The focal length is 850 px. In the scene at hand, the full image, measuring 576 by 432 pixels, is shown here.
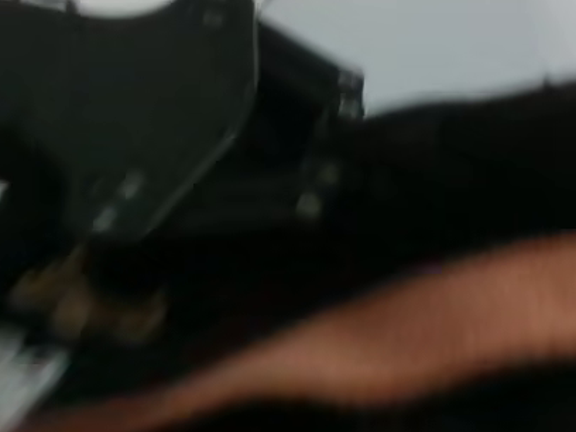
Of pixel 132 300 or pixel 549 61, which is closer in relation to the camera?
pixel 132 300

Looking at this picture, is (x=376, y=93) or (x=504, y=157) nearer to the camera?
(x=504, y=157)

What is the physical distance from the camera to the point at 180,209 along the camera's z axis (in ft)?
0.495

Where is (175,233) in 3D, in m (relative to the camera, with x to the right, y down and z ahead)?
(-0.020, 0.003, 0.151)

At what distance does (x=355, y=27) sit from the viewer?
2.939 ft

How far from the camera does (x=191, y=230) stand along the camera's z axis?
15.1 centimetres

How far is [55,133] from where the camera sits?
155 mm

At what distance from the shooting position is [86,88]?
16.2 cm

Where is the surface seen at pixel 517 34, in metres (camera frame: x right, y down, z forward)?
(0.211, -0.167, 0.806)

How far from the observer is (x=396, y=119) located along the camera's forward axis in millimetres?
149

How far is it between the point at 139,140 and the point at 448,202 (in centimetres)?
5.6

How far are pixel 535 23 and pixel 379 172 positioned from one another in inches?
27.90

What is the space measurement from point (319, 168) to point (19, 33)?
68 mm

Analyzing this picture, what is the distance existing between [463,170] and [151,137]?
5.5 cm

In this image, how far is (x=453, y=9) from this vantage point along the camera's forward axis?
0.856 m

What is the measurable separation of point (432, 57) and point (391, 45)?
0.049m

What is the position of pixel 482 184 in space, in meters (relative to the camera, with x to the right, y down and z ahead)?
(0.033, -0.005, 0.145)

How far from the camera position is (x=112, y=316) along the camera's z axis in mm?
160

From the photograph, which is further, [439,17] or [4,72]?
[439,17]

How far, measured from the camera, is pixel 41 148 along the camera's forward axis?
154 millimetres
